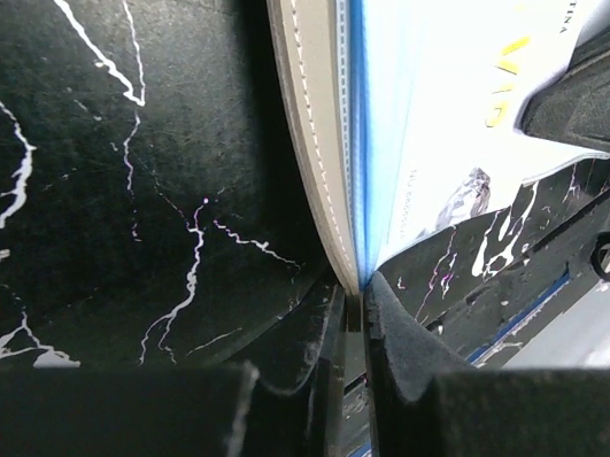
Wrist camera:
Q: Does the spot at 577,347 fall at a range of less than 30 centimetres from the camera? Return a boolean.
A: false
Q: Which one's nearer, the spot at 77,156 or the spot at 345,436?
A: spot at 77,156
Q: Say which is more distant from the camera: the spot at 591,87 or the spot at 71,93.
A: spot at 591,87
Q: How far into the scene is the spot at 390,342, counting from the camera in cm? Just the number.
A: 8.7
